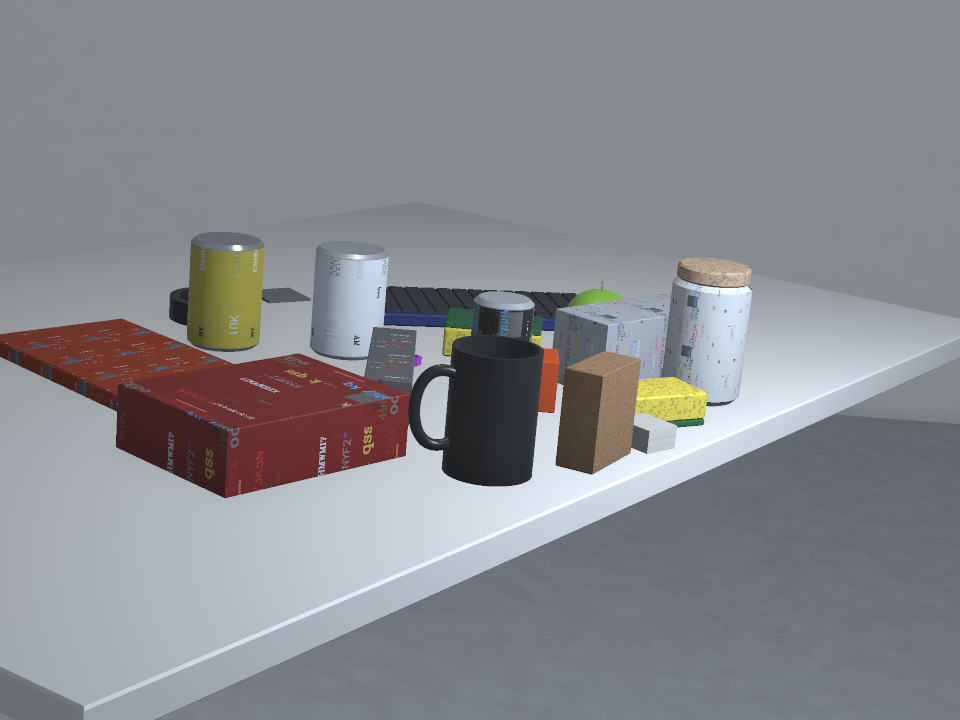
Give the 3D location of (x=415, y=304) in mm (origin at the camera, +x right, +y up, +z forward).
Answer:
(-73, 62, 2001)

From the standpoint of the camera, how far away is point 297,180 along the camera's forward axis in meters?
4.876

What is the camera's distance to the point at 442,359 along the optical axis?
1844 millimetres

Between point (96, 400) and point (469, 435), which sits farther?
point (96, 400)

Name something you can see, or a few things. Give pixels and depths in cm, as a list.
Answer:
- box (261, 423): 139.9 cm

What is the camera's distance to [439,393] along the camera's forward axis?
1722 millimetres

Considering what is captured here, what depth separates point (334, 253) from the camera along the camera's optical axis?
1783 mm

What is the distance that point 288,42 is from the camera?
188.09 inches

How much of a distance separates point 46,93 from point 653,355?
11.063ft

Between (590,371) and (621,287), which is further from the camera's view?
(621,287)

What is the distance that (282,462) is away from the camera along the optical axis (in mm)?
1424

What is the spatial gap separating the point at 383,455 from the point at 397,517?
0.133m

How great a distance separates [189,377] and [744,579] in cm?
246.2

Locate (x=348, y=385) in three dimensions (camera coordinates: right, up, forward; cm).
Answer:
(-11.2, -2.2, 152.1)

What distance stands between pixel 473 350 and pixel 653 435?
0.641ft

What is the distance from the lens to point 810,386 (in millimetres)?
1866

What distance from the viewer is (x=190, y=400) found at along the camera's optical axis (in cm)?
144.1

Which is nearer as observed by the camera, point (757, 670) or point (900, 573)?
point (757, 670)
